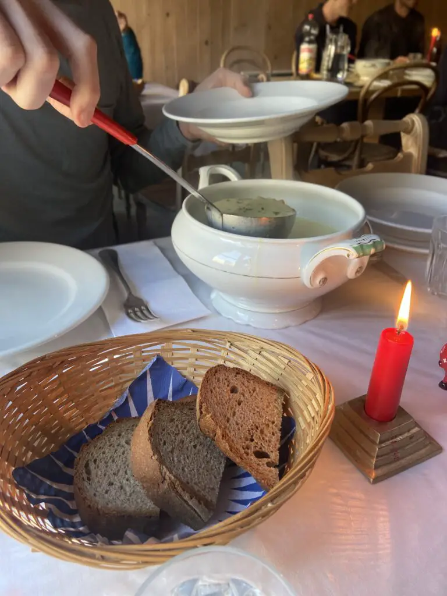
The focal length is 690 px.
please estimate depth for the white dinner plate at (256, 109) Around 915 millimeters
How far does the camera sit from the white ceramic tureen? Around 689 millimeters
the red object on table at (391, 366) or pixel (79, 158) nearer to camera The red object on table at (391, 366)
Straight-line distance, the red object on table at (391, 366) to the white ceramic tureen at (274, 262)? Around 171 millimeters
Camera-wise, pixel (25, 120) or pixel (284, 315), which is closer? Pixel (284, 315)
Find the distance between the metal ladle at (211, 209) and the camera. Around 760 millimeters
